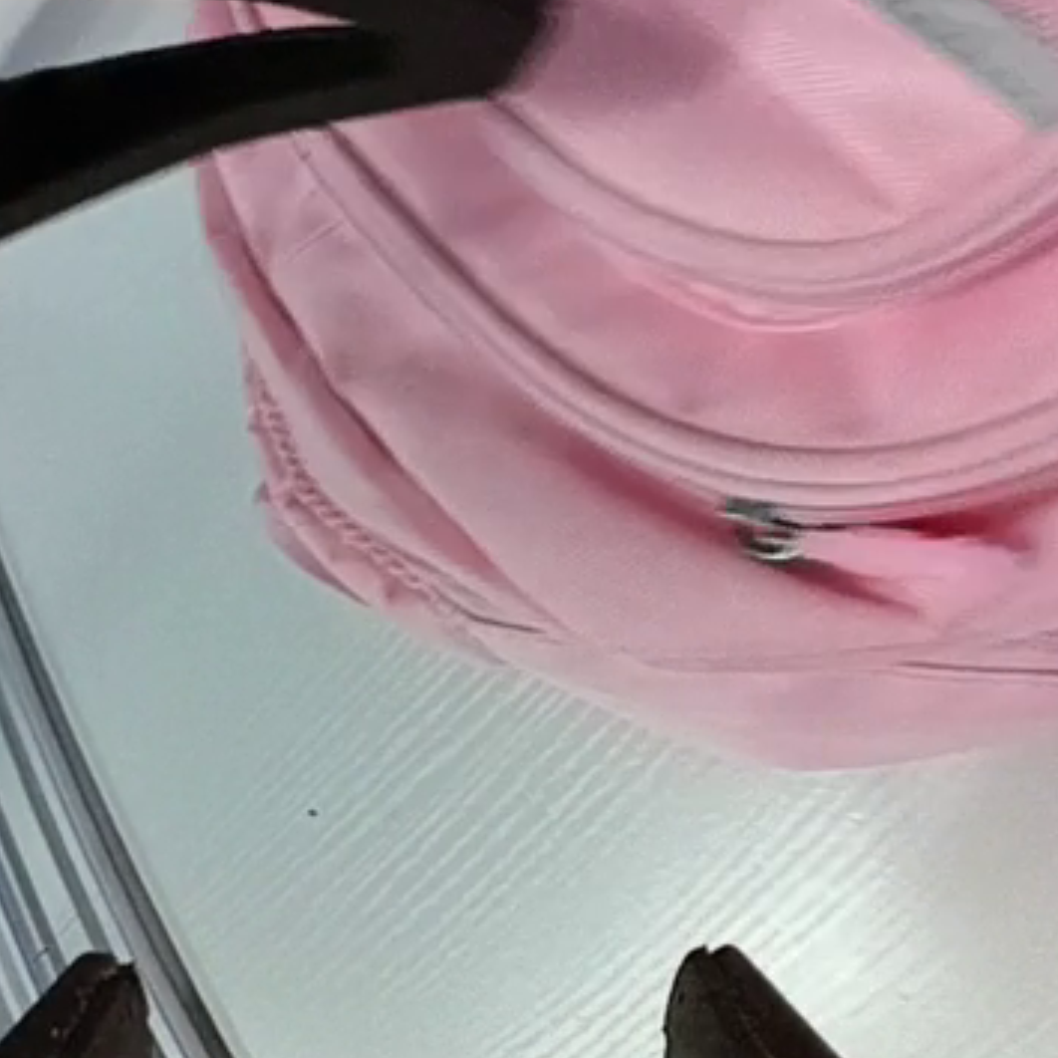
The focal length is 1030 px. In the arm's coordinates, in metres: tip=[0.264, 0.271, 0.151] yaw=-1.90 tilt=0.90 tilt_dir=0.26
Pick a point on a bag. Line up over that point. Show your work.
Bag: at (733, 470)
Where the gripper would land: (808, 837)
Error right in the image ~ 0.019 m (measured parallel to the ground, though from here the point appears left of the landing spot)
Error up in the image ~ 0.061 m
Image right, in the arm's axes = (cos(yaw), sin(yaw)) = (cos(-1.90), sin(-1.90)) = (-0.323, -0.946)
Image up, in the arm's axes = (-sin(yaw), cos(yaw)) = (0.946, -0.323)
Move = error right * image right + error up * image up = 0.019 * (-0.323, -0.946) + 0.061 * (0.946, -0.323) = (0.052, -0.038) m
Goal = tip + move = (0.264, 0.271) + (0.052, -0.038) = (0.316, 0.233) m
Distance to move = sqrt(0.052**2 + (-0.038)**2) = 0.064 m
Lined up to begin with (within 0.02 m)? 0.064 >= 0.02, so no
